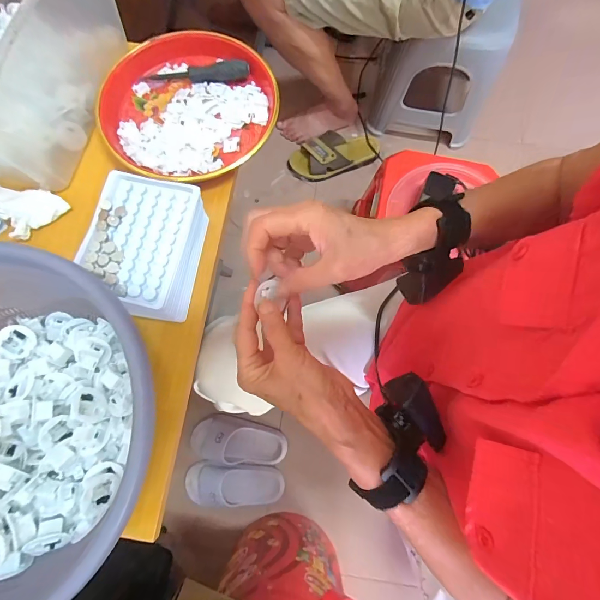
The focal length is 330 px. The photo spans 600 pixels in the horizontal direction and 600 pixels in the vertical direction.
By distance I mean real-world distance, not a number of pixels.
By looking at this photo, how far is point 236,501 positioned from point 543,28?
178.6cm

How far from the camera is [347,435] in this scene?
0.773ft

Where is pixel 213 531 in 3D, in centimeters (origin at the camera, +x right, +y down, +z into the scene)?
(-20.4, 54.4, 77.9)

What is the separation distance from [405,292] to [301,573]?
0.52 m

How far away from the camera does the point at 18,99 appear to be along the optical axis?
1.319ft

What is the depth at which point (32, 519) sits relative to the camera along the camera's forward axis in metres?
0.28

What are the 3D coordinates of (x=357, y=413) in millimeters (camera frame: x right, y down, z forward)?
(43, 86, 251)

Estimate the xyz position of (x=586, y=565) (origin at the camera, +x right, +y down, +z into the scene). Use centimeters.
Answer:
(13.0, 12.0, 15.0)

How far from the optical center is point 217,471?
76.8 centimetres

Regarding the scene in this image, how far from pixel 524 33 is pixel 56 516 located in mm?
1720

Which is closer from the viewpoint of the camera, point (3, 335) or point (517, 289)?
point (517, 289)

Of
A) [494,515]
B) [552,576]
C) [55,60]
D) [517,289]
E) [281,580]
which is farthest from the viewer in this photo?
[281,580]

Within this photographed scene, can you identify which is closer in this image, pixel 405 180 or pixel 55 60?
pixel 55 60

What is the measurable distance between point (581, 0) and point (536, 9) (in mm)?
172

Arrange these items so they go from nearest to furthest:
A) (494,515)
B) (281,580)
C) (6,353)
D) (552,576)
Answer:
1. (552,576)
2. (494,515)
3. (6,353)
4. (281,580)

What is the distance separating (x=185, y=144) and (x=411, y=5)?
0.56 m

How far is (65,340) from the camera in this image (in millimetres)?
339

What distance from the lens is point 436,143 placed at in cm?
100.7

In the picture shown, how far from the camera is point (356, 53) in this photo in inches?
42.43

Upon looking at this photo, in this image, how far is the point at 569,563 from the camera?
15.6 centimetres

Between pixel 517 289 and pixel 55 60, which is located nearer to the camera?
pixel 517 289

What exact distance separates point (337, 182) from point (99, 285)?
2.733 ft

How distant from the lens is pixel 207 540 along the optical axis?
30.15 inches
